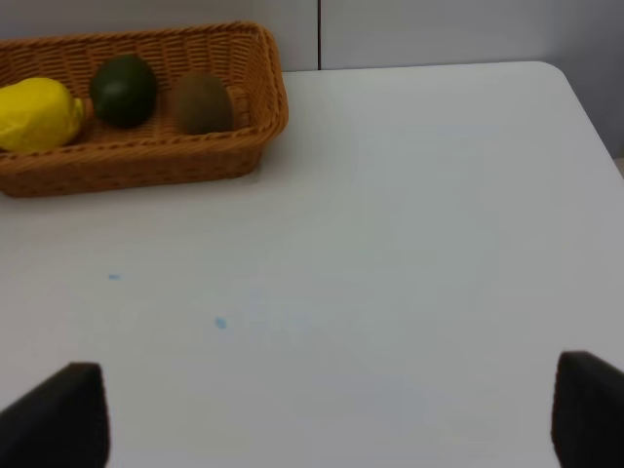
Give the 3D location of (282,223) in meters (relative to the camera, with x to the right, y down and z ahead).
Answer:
(-0.027, -0.012, 0.520)

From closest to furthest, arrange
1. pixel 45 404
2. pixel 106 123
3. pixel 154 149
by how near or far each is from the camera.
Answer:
pixel 45 404
pixel 154 149
pixel 106 123

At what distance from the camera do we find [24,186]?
518 mm

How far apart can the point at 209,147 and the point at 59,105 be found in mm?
152

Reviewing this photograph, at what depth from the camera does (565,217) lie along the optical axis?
1.717ft

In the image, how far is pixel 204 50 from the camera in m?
0.627

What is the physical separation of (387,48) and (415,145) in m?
0.144

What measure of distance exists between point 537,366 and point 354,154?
0.266m

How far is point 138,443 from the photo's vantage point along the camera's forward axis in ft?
1.267

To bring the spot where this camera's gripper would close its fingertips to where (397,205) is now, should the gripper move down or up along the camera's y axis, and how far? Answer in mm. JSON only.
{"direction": "up", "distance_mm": 60}

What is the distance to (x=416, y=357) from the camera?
428 mm

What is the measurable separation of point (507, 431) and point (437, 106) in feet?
1.198

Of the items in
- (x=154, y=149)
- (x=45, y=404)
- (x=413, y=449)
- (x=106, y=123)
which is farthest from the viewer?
(x=106, y=123)

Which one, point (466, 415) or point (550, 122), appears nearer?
point (466, 415)

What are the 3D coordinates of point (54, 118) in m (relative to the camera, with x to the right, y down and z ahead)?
(-0.229, -0.106, 0.527)

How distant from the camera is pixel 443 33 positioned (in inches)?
25.92

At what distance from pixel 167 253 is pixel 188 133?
121 millimetres

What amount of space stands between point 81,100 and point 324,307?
0.311 metres

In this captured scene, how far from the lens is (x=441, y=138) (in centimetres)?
60.0

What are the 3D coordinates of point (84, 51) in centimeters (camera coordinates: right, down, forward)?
(-23.2, -19.0, 60.5)

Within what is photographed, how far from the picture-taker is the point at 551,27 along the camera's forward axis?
662 mm

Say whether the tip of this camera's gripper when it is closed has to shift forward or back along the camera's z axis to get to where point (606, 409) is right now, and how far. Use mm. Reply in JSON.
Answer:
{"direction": "back", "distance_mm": 21}

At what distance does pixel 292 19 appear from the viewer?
63.2 centimetres

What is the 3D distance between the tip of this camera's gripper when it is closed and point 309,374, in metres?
0.307

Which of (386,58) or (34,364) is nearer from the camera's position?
(34,364)

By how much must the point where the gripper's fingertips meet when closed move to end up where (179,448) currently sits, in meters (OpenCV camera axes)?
(-0.090, 0.106, 0.264)

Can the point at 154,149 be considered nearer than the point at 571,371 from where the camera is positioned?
No
